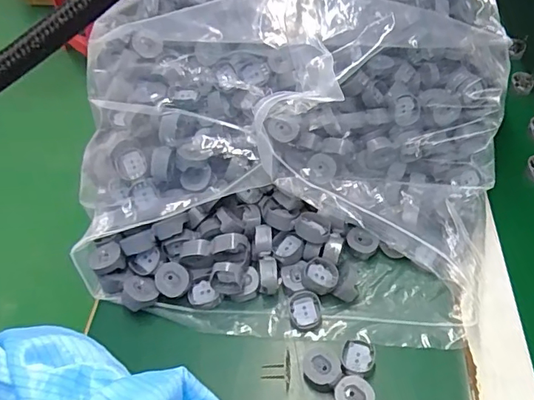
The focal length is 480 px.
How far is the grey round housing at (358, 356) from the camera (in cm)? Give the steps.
Endpoints: (358, 340), (358, 375)
Physical size ≈ 2.7 cm
Size in pixels = 375 - 340 = 35 px
Depth = focal length × physical size / size in pixels = 480 × 2.7 / 35 = 37.0 cm
